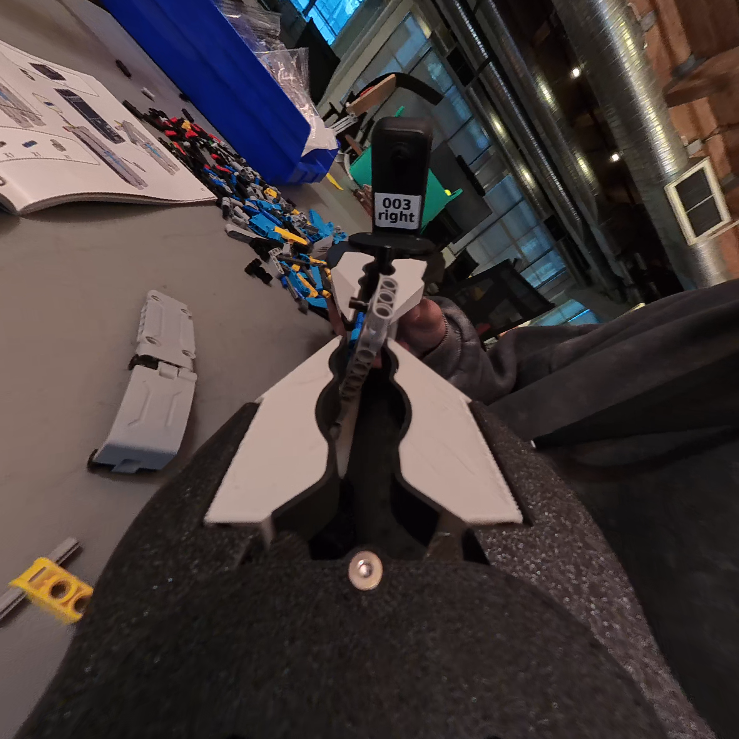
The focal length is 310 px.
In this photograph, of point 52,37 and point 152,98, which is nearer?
point 52,37

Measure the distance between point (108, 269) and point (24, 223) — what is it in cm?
3.6

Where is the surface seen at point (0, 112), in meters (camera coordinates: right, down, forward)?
(-0.196, -0.137, 0.165)

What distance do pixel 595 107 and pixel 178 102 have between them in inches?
209.56

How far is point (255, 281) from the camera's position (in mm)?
289

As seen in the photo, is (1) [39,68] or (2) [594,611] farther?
(1) [39,68]

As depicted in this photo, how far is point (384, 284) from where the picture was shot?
0.14 metres

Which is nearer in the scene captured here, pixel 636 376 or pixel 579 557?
pixel 579 557

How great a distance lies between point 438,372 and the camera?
34.3 centimetres

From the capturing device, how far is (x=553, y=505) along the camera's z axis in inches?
2.59

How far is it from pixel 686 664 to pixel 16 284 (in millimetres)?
374

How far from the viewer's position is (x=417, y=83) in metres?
1.35

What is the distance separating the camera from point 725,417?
218mm

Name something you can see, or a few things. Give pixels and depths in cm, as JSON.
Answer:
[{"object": "grey perforated beam", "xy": [380, 304], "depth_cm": 12.3}, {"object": "grey hinged panel", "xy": [156, 383], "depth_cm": 13.1}, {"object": "blue bin", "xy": [239, 80], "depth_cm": 39.3}, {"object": "open booklet", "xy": [80, 140], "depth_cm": 20.2}]

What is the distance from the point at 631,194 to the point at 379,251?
5635mm

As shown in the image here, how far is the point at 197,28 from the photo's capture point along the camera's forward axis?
37.3 centimetres

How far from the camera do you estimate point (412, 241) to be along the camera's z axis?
0.26 meters

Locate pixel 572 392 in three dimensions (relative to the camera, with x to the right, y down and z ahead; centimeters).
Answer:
(19.7, 2.2, 30.1)
